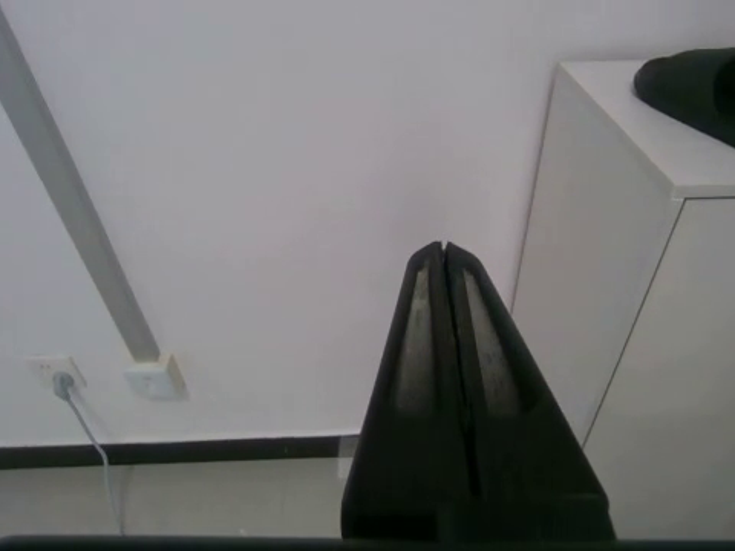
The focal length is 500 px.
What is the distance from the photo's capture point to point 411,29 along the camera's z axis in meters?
0.43

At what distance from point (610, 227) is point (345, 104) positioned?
264mm

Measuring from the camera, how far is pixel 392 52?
17.53 inches

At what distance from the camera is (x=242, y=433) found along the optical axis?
2.599 feet

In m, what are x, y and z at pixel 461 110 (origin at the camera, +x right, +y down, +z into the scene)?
(0.090, -0.159, 0.477)

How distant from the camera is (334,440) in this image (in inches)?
31.33

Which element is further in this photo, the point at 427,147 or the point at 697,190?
the point at 427,147

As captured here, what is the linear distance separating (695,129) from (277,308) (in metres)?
0.47

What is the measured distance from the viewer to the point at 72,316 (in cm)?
63.2

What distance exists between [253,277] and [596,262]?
0.38 m

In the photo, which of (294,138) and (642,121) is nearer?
(642,121)

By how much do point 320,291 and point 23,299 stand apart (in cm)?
35.0

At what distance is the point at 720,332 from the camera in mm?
328

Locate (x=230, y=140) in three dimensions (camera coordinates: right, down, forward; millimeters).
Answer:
(-132, -131, 493)

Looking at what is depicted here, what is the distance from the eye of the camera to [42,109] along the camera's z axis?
0.47 metres

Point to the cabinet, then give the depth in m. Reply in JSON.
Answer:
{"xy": [711, 339], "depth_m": 0.331}

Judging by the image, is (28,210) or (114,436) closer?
(28,210)

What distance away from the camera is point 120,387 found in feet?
2.35
